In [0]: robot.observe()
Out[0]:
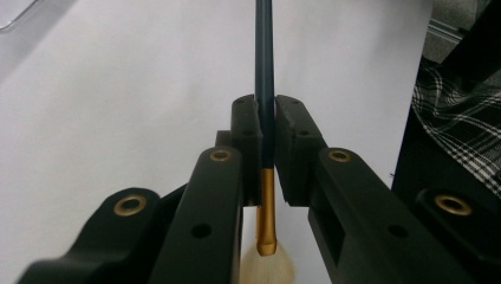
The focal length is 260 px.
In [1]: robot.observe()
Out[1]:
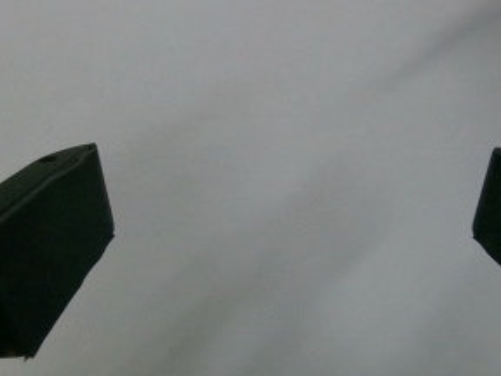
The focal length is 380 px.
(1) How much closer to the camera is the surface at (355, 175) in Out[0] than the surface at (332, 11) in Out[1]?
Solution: 0.166 m
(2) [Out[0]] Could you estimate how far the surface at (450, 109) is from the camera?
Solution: about 0.250 m
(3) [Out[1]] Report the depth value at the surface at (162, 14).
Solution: about 0.233 m
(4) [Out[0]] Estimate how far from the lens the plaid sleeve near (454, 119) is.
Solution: about 0.236 m
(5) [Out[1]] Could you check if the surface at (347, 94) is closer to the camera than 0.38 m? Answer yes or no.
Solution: yes
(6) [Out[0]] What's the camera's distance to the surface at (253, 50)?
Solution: about 0.213 m
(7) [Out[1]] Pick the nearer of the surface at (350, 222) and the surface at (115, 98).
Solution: the surface at (350, 222)
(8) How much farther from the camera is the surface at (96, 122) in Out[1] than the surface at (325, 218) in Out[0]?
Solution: 0.115 m
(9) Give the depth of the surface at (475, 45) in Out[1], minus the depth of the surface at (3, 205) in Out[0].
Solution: 0.071 m
